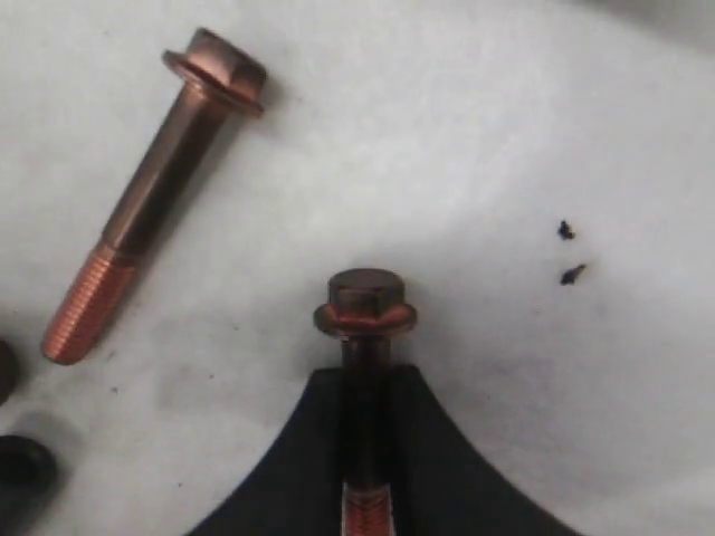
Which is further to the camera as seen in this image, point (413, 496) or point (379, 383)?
point (379, 383)

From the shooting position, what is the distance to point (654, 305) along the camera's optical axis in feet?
0.385

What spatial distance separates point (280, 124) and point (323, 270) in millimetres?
31

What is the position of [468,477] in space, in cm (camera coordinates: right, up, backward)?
(1.5, -3.2, -7.6)

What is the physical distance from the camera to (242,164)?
11.2 centimetres

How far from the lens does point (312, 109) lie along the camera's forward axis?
0.362ft

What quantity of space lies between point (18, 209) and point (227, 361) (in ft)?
0.174

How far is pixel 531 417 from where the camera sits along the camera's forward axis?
0.400 feet

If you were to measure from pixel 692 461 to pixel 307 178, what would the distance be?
0.347 feet

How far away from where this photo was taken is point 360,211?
0.114 meters

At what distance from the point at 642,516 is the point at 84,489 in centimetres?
12.7

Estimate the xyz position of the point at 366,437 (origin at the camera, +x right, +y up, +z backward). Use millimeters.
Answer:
(1, -37, -106)

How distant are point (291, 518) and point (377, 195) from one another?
6.4 cm

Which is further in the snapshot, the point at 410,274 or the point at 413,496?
the point at 410,274

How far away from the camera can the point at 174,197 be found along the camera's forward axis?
0.106m

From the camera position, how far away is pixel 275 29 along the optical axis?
0.352ft

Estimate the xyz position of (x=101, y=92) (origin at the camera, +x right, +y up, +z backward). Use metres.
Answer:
(-0.052, 0.030, -0.110)

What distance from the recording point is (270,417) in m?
0.122

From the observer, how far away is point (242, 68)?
0.323 feet
